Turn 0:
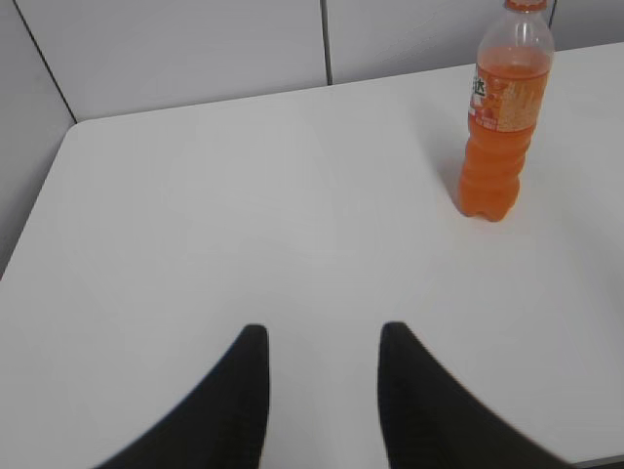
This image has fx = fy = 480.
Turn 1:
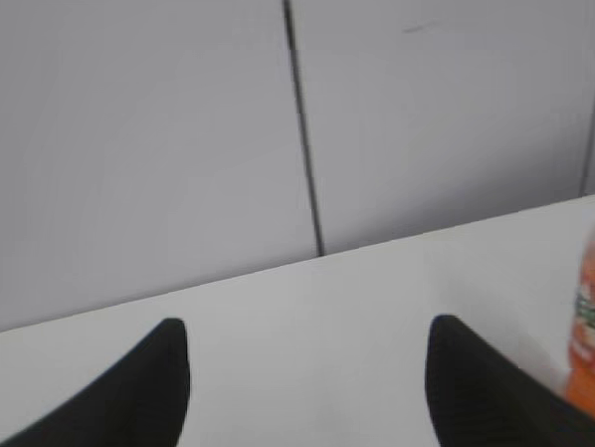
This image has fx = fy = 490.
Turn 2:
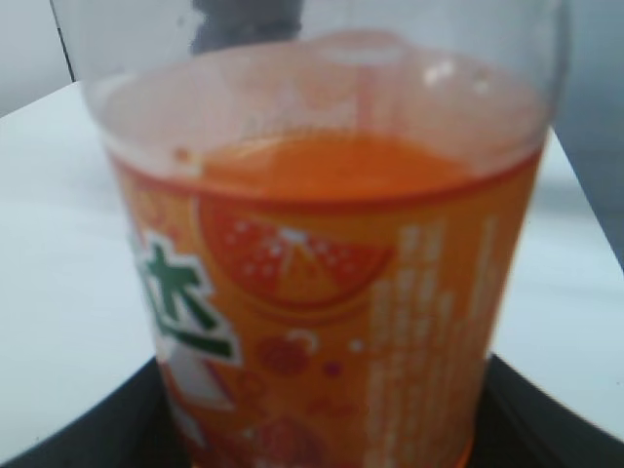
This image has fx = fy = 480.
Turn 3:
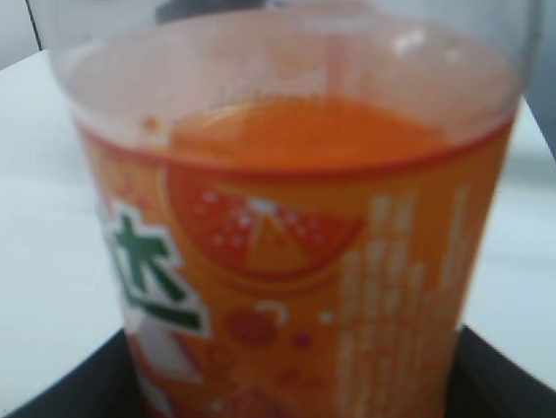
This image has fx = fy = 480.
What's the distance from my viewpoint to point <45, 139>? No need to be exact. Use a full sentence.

The scene depth at point <45, 139> is 414 millimeters.

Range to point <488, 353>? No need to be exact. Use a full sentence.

Along the camera's viewing axis, point <488, 353> is 91 millimeters out.

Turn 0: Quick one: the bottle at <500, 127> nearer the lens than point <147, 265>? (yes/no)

Yes

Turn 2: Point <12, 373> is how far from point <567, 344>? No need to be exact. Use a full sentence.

The distance from point <567, 344> to point <12, 373> is 273 millimeters.

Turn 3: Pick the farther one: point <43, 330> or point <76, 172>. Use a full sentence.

Looking at point <43, 330> and point <76, 172>, the one further back is point <76, 172>.

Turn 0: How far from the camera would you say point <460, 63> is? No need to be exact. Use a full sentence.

The camera is separated from point <460, 63> by 787 millimeters.

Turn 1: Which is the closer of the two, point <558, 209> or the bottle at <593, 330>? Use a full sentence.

Looking at point <558, 209> and the bottle at <593, 330>, what sits nearer the lens is the bottle at <593, 330>.

